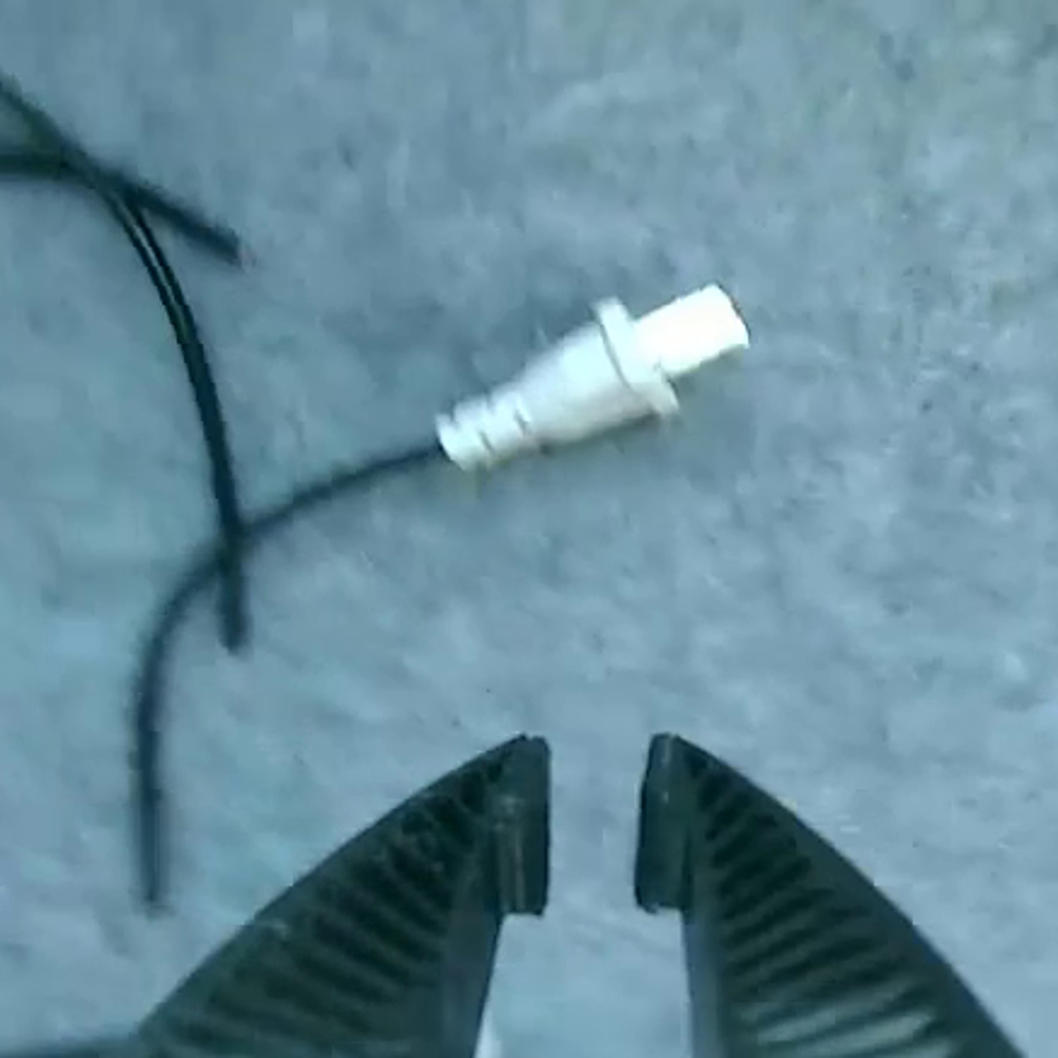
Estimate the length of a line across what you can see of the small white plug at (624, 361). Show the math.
Physical size ≈ 5.5 cm
Endpoints: (452, 410), (745, 327)
Size in pixels = √((745 − 452)² + (410 − 327)²) = 305 px
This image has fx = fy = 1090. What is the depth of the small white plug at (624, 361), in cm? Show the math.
Distance = focal length × physical size / size in pixels = 1090 × 5.5 / 305 = 19.7 cm
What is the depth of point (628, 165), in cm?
18.6
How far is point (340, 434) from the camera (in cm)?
20.0
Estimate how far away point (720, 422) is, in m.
0.194
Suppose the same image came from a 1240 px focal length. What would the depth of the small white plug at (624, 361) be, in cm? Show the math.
Distance = focal length × physical size / size in pixels = 1240 × 5.5 / 305 = 22.4 cm
